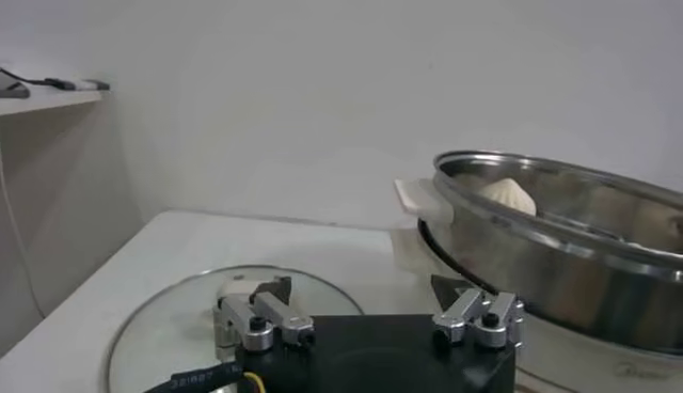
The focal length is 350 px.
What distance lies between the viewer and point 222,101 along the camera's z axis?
2.055 feet

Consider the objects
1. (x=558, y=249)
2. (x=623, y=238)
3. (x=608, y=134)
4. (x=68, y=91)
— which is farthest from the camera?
(x=608, y=134)

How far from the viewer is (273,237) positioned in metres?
0.634

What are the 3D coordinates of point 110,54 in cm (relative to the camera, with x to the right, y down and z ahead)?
(-39.2, -24.9, 59.1)

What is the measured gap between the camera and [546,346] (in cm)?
26.5

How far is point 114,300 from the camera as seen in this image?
0.431 meters

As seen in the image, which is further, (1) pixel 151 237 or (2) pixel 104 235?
(2) pixel 104 235

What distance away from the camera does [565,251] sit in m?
0.241

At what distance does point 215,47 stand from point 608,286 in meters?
0.621

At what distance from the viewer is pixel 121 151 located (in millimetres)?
650

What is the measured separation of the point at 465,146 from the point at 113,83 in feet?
2.120

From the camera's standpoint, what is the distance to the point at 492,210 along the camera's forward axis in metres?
0.274

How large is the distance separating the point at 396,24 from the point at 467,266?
0.459 m

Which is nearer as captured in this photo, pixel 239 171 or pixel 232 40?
pixel 232 40

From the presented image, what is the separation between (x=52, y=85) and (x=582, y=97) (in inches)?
35.38

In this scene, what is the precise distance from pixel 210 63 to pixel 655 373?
2.210ft

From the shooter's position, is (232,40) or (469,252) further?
(232,40)

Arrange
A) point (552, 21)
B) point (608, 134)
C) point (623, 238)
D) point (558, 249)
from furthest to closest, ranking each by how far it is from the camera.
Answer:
point (608, 134) → point (552, 21) → point (623, 238) → point (558, 249)

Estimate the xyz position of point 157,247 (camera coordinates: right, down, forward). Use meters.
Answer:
(-0.293, 0.071, 0.557)

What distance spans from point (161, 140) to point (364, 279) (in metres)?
0.447

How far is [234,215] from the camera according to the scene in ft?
2.295

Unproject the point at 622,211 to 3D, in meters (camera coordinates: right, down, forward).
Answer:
(0.355, 0.012, 0.440)

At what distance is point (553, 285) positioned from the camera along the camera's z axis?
25.1 centimetres
